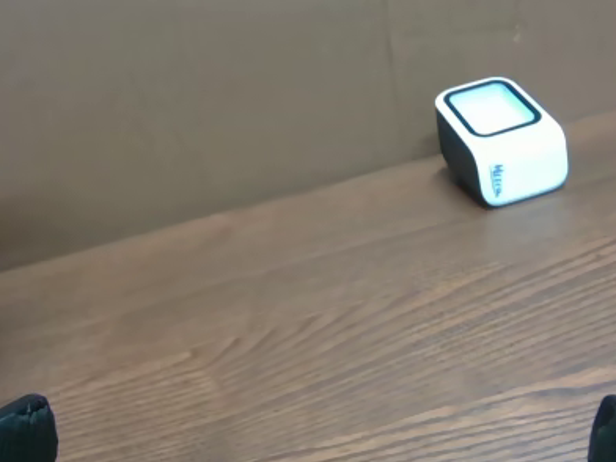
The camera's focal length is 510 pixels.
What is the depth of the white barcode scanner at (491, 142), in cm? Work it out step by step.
Actual span: about 11.1 cm
Endpoints: (444, 155), (558, 125)
Span in the image = sqrt((558 - 444)^2 + (155 - 125)^2) = 118 px
Distance = focal length * actual span / span in the image = 510 * 11.1 / 118 = 48.0 cm
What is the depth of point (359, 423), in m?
0.307
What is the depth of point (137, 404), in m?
0.366
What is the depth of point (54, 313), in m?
0.510
